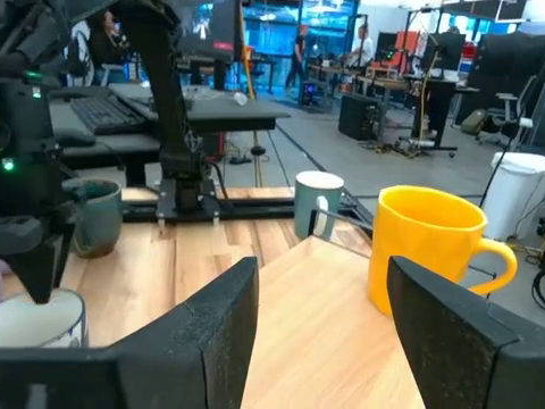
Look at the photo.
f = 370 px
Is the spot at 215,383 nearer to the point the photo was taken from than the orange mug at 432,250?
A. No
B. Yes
B. Yes
